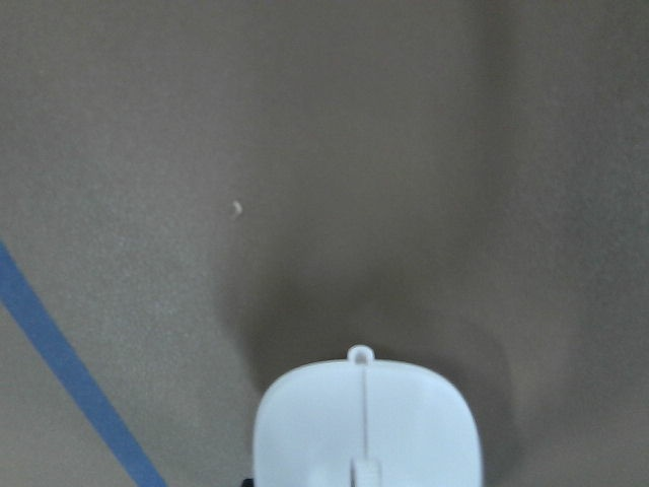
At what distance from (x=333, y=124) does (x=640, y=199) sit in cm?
6.9

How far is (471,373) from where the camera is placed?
0.132m

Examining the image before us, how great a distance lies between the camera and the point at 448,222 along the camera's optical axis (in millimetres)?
107

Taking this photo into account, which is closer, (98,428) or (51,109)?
(51,109)

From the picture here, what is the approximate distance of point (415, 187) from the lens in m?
0.103

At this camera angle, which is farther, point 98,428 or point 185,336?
point 98,428

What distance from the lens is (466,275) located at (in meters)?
0.114

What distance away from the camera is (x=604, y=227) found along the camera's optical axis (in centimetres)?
10.6

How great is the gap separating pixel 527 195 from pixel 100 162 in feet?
0.307

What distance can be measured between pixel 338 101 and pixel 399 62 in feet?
0.045

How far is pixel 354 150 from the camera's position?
0.099 meters

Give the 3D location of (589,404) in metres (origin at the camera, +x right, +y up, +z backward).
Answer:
(0.076, -0.046, -0.135)

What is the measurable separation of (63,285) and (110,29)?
0.065 meters

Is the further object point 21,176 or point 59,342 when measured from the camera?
point 59,342

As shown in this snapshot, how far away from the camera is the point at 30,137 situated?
10.0 centimetres

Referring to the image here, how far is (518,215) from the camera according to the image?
10.6cm

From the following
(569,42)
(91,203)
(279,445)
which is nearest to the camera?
(569,42)

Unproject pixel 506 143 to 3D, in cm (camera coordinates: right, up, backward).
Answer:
(3.8, 2.1, -9.8)

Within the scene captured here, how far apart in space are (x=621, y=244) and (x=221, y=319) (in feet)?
0.324

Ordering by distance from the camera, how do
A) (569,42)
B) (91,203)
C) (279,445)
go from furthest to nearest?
1. (279,445)
2. (91,203)
3. (569,42)

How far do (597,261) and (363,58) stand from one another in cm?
7.2

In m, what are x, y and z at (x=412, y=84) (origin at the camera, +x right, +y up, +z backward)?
(0.017, 0.031, -0.092)

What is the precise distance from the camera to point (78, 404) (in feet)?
0.470
